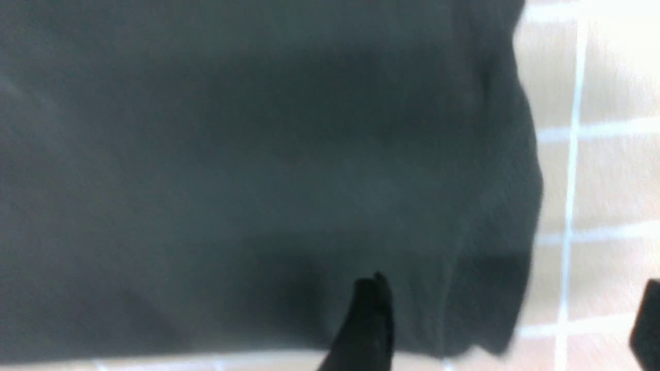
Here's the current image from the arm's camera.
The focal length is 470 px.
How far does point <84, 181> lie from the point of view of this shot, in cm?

15.7

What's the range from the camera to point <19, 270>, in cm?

16.7

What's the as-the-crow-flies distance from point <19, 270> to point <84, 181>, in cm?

4.4

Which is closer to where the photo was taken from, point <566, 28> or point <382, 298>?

point <382, 298>

